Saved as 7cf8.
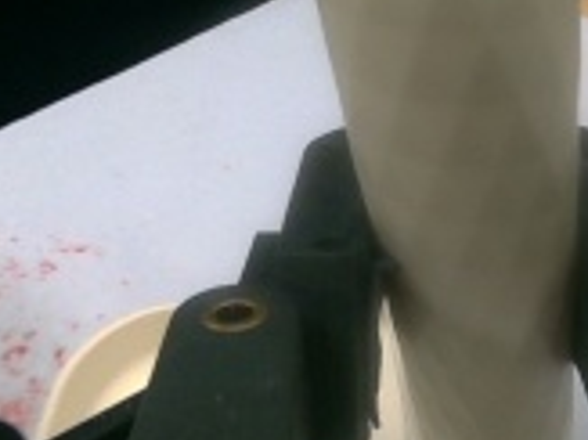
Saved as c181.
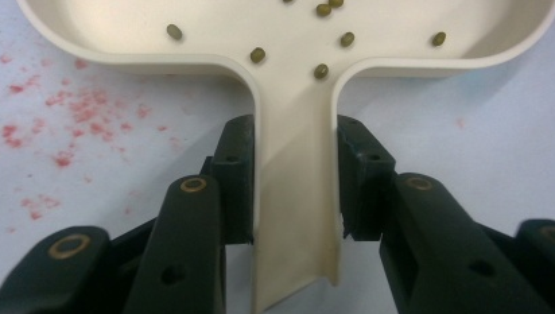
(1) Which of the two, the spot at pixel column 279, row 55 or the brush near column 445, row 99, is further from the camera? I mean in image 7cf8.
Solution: the spot at pixel column 279, row 55
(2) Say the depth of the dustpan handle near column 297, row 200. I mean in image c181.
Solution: 101 millimetres
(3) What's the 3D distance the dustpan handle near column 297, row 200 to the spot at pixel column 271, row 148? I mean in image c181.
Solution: 20 millimetres
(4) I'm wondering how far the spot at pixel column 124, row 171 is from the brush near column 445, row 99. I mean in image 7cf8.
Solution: 315 millimetres
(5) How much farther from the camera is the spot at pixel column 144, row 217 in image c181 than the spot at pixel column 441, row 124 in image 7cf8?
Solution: 35 millimetres
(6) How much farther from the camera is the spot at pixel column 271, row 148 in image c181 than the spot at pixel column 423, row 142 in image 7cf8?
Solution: 28 millimetres
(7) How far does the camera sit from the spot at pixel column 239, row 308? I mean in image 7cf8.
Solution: 75 millimetres
